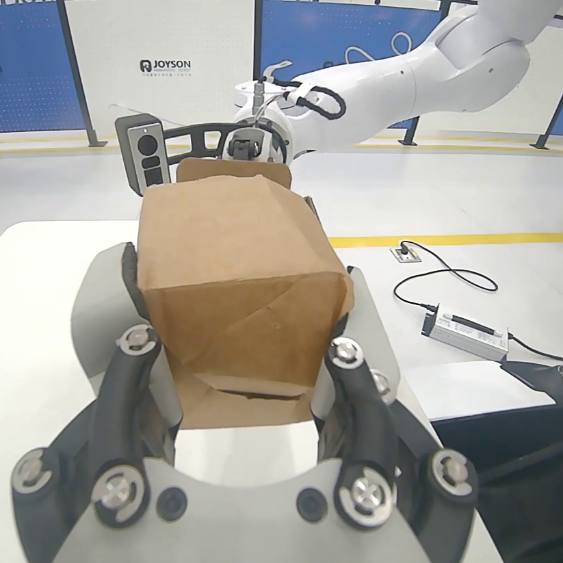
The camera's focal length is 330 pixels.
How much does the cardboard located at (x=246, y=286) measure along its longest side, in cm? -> About 9.8 centimeters.
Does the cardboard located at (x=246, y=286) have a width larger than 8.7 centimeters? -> No.
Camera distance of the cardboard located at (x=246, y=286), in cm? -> About 9.8 centimeters.
